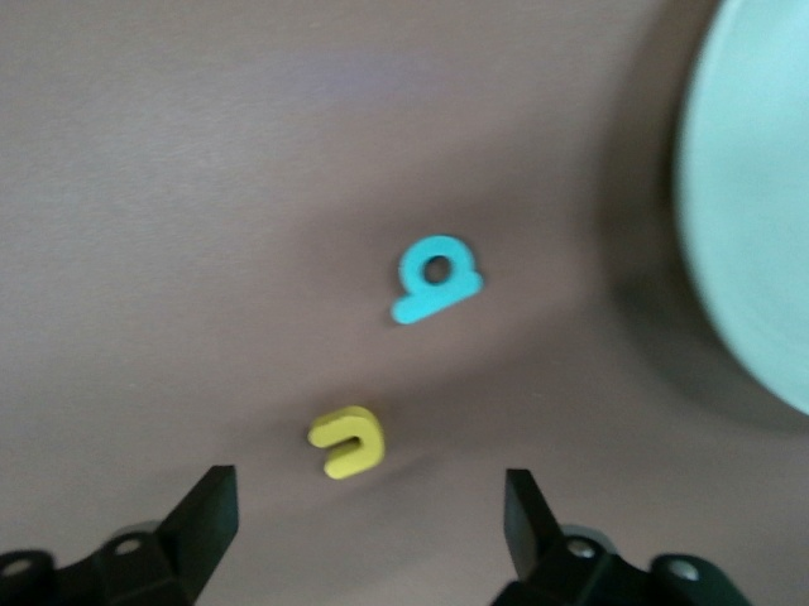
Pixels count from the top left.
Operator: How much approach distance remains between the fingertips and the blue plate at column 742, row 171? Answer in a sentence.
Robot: In the pointing direction, the distance still to close between the jaws and the blue plate at column 742, row 171 is 1.3 cm.
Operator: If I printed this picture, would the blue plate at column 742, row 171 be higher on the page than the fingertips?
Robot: Yes.
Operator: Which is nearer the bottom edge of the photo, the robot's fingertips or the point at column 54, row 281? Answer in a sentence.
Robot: The robot's fingertips are nearer the bottom of the photo than the point at column 54, row 281.
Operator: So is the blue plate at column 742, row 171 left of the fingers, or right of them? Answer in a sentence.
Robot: To grasp the blue plate at column 742, row 171, the jaws have to slide right.
